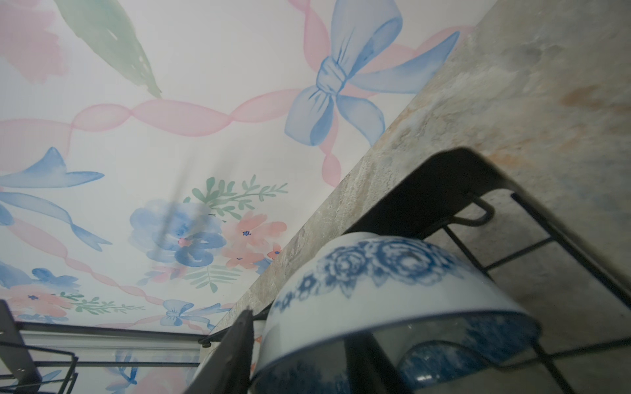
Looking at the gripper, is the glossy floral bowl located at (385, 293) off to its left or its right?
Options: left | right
right

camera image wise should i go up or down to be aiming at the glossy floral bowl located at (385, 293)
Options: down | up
up

